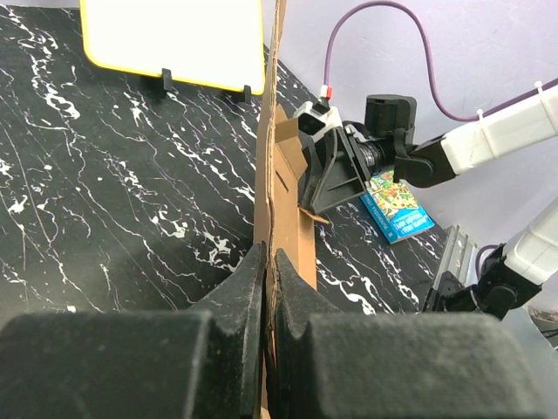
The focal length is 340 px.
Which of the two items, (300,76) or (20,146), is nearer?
(20,146)

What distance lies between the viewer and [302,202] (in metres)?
0.433

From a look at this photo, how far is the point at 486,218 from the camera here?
755mm

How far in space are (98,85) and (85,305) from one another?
30.1 centimetres

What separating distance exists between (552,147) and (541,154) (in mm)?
18

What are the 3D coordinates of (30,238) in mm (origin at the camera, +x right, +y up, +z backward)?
(-215, -24, -299)

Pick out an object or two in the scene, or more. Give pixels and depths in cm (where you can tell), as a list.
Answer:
- whiteboard [169,35]: 49.5 cm
- paper box [270,167]

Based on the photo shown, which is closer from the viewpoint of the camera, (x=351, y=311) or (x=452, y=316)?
(x=452, y=316)

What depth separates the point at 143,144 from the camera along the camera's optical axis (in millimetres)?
432

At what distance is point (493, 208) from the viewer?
73.8 centimetres

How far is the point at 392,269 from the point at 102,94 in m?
0.505

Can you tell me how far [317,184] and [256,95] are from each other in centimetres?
29.7

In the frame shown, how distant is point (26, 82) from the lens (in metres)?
0.391

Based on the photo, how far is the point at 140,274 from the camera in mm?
335

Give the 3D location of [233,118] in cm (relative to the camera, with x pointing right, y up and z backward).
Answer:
(-6.6, 15.5, -56.9)

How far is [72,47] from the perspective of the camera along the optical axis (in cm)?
46.2

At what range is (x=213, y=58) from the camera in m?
0.544

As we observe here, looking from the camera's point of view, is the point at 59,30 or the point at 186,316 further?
the point at 59,30
